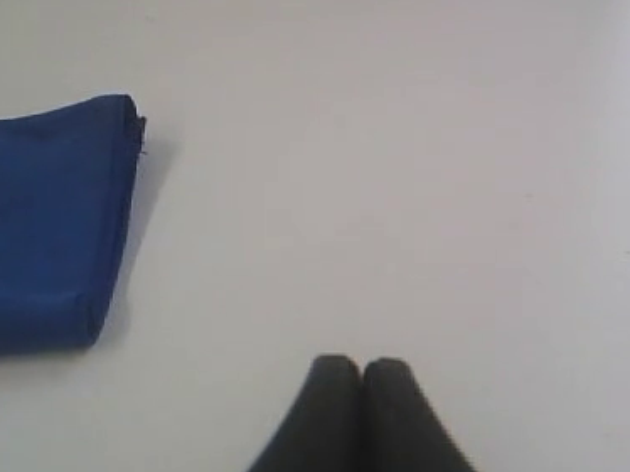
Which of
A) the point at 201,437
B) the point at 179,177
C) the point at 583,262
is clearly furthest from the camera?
the point at 179,177

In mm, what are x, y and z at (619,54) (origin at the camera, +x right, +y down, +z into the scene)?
(202, -120, 540)

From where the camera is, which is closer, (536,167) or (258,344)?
(258,344)

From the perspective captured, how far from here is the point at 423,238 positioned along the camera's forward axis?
40.4cm

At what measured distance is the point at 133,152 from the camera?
0.454m

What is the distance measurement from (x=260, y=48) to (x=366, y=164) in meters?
0.171

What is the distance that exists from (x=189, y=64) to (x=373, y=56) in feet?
0.413

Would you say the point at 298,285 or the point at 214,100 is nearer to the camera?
the point at 298,285

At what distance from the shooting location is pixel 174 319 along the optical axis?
14.64 inches

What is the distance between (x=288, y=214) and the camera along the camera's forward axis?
426mm

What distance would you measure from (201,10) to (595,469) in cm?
47.2

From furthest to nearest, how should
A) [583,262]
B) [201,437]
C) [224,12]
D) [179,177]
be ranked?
[224,12] → [179,177] → [583,262] → [201,437]

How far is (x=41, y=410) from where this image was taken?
1.106 ft

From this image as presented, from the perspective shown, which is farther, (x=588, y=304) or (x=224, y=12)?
(x=224, y=12)

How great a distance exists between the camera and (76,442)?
324mm

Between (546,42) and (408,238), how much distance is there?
237mm

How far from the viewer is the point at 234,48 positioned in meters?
0.586

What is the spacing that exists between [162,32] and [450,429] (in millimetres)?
410

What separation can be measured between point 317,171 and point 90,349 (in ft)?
0.521

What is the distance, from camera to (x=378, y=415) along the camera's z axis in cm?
9.8

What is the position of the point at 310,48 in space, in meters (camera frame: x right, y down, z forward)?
(-0.003, -0.132, 0.579)

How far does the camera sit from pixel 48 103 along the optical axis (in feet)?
1.761

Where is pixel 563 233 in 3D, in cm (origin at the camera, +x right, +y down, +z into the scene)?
(12.1, -0.1, 39.9)
